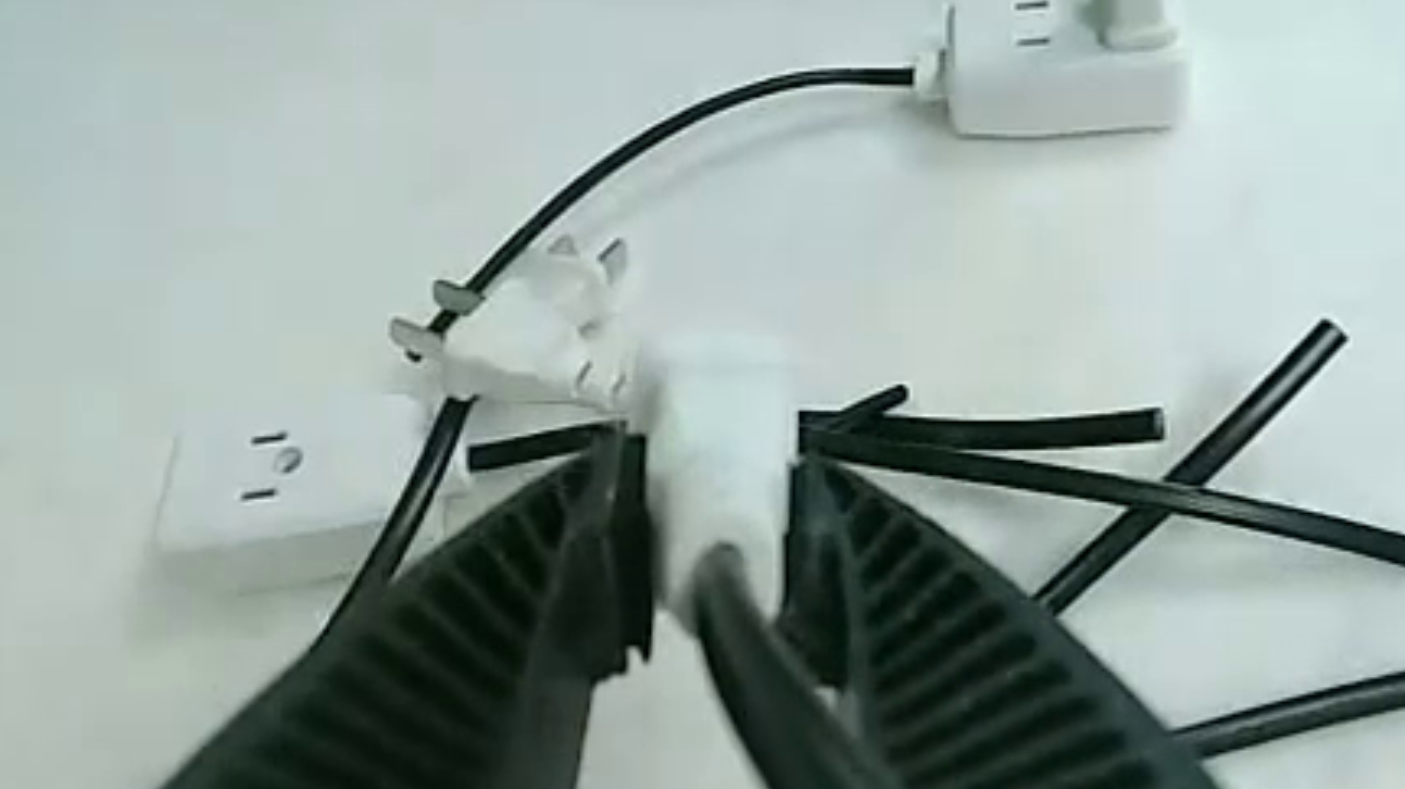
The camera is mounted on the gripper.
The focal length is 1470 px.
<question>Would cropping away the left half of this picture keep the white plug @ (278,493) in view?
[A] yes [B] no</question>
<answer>[B]</answer>
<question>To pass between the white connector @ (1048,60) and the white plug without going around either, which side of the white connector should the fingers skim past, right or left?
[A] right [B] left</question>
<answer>[B]</answer>
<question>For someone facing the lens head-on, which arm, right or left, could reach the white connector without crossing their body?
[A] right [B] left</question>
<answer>[B]</answer>
